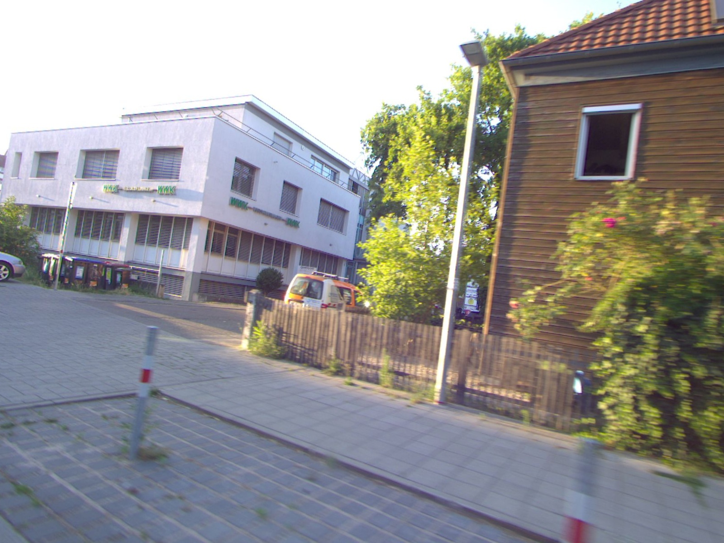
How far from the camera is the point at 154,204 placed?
23.5 m

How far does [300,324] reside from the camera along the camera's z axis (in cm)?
782

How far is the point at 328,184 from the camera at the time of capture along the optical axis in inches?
1223

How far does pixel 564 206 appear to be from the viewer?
8.16 m

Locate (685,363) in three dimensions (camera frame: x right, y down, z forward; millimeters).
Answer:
(3546, 969, 4826)

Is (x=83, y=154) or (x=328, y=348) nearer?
(x=328, y=348)

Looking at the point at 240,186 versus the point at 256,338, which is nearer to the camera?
the point at 256,338

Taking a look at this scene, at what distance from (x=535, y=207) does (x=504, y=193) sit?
2.19 ft

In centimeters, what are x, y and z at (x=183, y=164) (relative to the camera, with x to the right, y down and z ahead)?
(-898, -519, 2275)

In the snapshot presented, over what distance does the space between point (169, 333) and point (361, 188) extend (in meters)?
29.7

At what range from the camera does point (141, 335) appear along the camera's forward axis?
29.0ft

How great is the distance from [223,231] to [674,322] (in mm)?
26954

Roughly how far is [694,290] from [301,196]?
25.3 meters

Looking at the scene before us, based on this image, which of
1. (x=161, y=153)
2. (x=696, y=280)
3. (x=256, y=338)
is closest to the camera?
(x=696, y=280)

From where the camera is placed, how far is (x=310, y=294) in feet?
46.4

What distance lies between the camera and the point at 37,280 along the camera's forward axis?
14.4 metres

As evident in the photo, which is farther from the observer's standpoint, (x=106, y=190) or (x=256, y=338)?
(x=106, y=190)

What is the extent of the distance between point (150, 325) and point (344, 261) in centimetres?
2465

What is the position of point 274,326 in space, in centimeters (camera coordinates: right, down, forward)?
(-159, 97, 813)

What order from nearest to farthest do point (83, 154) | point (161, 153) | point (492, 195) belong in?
1. point (492, 195)
2. point (161, 153)
3. point (83, 154)

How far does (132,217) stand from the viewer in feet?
82.3

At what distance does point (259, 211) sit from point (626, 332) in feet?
72.6

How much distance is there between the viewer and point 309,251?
31.2m
